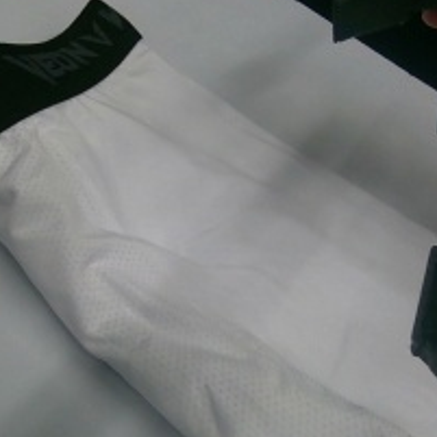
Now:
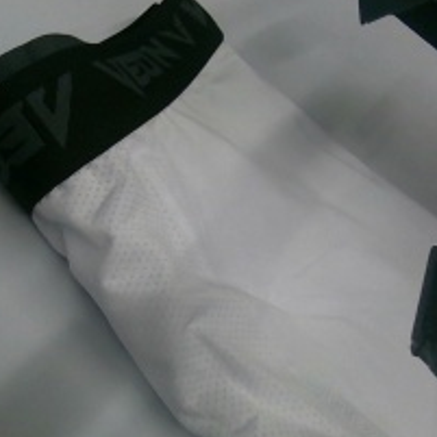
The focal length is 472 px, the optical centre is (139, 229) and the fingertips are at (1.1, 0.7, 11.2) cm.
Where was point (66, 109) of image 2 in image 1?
out of view
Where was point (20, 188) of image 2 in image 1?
out of view
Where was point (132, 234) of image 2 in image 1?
[35, 190]
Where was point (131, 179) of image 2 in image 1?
[36, 147]
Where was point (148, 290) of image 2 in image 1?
[50, 235]
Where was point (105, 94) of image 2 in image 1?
[14, 81]
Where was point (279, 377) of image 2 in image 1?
[176, 307]
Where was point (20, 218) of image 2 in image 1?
out of view
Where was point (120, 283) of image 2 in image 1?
[26, 231]
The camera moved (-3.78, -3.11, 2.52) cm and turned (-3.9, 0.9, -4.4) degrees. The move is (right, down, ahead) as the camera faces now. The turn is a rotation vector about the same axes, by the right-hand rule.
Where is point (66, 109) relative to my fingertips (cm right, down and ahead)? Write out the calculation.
Match in image 1: out of view, so can't triangulate
Depth by eye: about 15.0 cm
Right of the camera = (x - centre x) * depth / focal length = (66 - 139) * 15.0 / 472 = -2.3 cm
Down from the camera = (y - centre y) * depth / focal length = (109 - 229) * 15.0 / 472 = -3.8 cm
Offset = (right, down, depth) - fingertips = (-2.3, -3.8, 15.0) - (1.1, 0.7, 11.2) = (-3.4, -4.5, 3.8) cm
Is that point where the fingertips would close? no
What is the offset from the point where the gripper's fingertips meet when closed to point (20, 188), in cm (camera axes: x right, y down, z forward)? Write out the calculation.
Match in image 1: out of view, so can't triangulate
Depth by eye: about 15.4 cm
Right of the camera = (x - centre x) * depth / focal length = (20 - 139) * 15.4 / 472 = -3.9 cm
Down from the camera = (y - centre y) * depth / focal length = (188 - 229) * 15.4 / 472 = -1.3 cm
Offset = (right, down, depth) - fingertips = (-3.9, -1.3, 15.4) - (1.1, 0.7, 11.2) = (-5.0, -2.0, 4.2) cm
Is that point where the fingertips would close? no
